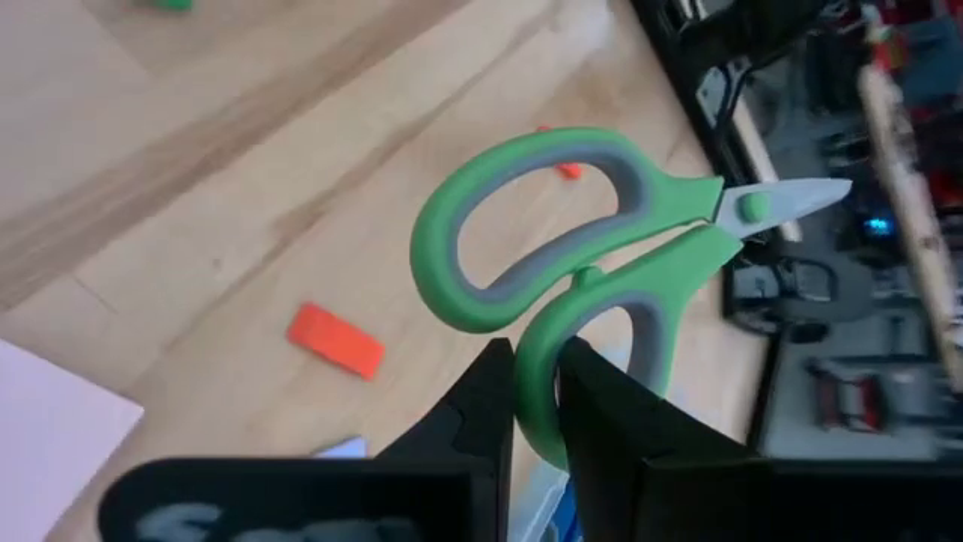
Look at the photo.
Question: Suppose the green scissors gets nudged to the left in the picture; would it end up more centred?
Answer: yes

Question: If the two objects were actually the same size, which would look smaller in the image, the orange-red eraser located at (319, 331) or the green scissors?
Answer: the orange-red eraser

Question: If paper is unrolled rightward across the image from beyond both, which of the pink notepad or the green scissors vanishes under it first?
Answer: the pink notepad

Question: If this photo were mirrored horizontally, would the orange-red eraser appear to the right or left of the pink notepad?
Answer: left

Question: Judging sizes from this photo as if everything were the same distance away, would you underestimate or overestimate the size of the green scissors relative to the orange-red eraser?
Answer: overestimate

